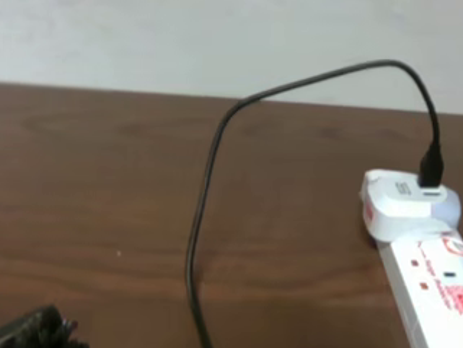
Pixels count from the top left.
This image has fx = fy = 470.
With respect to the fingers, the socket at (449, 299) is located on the right.
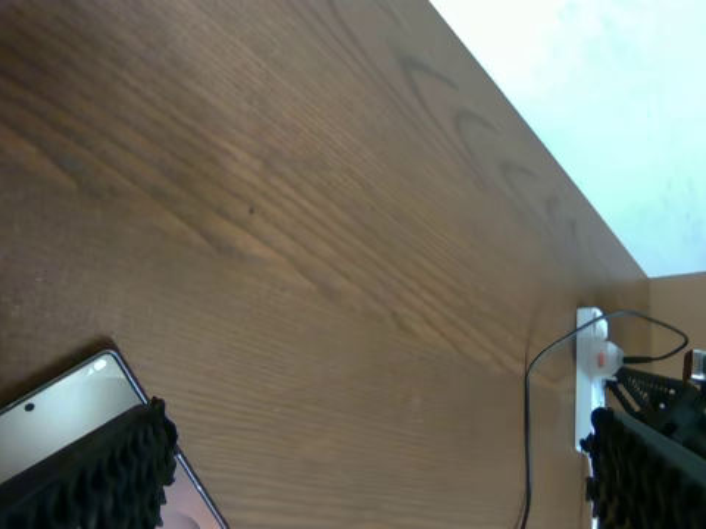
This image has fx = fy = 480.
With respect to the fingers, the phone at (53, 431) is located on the left.
